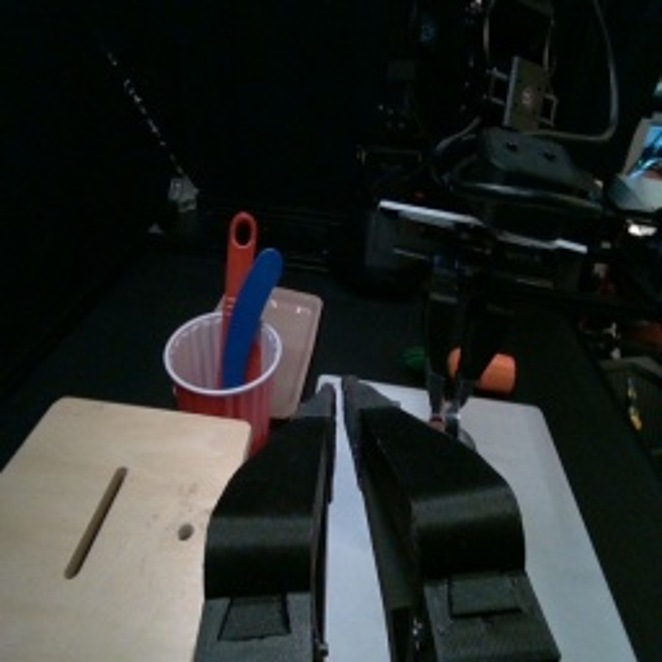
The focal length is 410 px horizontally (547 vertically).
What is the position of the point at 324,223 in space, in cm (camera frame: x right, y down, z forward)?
(-1.8, -17.0, 81.4)

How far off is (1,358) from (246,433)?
1.212 feet

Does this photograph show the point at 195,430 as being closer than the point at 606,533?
Yes

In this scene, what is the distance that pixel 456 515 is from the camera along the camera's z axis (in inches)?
2.83

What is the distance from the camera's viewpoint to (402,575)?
0.101 metres

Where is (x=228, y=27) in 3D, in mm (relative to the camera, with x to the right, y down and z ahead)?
(-192, -426, 734)

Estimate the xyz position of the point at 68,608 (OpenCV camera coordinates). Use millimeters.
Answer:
(-132, 102, 199)

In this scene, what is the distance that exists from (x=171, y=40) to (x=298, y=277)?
431 millimetres

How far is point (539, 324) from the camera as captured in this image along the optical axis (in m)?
0.620

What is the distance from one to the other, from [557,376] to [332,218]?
47.4cm

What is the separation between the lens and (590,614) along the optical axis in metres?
0.325

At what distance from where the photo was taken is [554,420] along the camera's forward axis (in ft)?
1.566

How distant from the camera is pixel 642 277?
64.7 centimetres

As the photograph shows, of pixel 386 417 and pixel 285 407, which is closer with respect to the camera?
pixel 386 417

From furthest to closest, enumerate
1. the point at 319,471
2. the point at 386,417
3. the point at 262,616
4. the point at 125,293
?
the point at 125,293 > the point at 386,417 > the point at 319,471 > the point at 262,616

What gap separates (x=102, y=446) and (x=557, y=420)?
1.546 ft

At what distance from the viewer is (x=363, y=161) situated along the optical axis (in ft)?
2.259

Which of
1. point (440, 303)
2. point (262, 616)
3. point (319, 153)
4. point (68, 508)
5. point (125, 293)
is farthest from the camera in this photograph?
point (319, 153)

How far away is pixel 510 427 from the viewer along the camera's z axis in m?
0.462

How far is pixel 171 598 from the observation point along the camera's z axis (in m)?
0.206

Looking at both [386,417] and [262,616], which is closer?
[262,616]

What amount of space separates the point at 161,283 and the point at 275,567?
24.70 inches

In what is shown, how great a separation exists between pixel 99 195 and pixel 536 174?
610 millimetres
